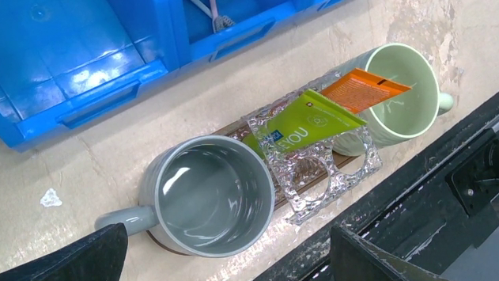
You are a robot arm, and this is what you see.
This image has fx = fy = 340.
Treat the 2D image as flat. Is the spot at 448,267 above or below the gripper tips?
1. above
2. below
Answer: 2
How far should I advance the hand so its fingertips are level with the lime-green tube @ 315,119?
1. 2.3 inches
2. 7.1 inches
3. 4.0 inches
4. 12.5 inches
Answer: 3
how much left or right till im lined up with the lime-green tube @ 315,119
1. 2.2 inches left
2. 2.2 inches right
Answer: 2
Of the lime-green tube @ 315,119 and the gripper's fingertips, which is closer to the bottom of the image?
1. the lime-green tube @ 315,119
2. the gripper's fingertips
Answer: 2
